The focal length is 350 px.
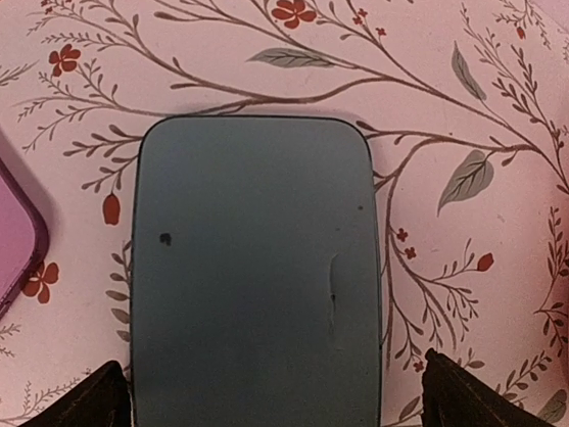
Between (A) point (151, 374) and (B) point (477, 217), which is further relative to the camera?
(B) point (477, 217)

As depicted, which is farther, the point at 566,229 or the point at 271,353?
the point at 566,229

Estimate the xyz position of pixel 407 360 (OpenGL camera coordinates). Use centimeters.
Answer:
(4.2, -5.0, -10.6)

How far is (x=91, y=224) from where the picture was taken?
10.0 cm

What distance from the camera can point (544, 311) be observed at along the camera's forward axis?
11.5 centimetres

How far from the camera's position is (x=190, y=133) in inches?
3.93

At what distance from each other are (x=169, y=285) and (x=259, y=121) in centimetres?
5.5

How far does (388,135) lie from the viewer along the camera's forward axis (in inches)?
4.50

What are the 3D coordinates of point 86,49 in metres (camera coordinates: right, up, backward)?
(-0.074, 0.062, -0.106)

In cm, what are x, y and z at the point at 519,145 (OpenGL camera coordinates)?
(9.9, 2.8, -12.1)

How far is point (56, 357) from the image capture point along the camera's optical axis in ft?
0.30

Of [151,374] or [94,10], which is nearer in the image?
[151,374]

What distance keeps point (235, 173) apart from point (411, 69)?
0.257ft

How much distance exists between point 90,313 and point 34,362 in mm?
32

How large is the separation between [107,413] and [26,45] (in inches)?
5.51

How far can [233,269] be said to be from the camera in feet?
0.31

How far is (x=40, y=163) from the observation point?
3.93 inches

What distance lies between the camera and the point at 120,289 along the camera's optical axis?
3.89 inches

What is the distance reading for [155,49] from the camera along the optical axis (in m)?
0.11

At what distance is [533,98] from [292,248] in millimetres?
132

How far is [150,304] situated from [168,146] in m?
0.05
